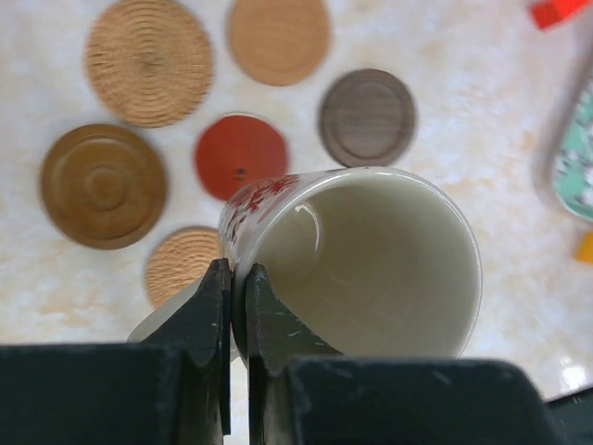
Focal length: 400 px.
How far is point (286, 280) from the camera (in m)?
0.253
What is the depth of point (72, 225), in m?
0.353
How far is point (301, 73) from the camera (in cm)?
35.0
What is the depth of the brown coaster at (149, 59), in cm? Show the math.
Real span ≈ 10.7 cm
Opposite edges: (85, 63), (212, 63)
Apparent span = 212 - 85 = 127 px
Distance = focal length * real span / apparent span = 400 * 10.7 / 127 = 33.7 cm
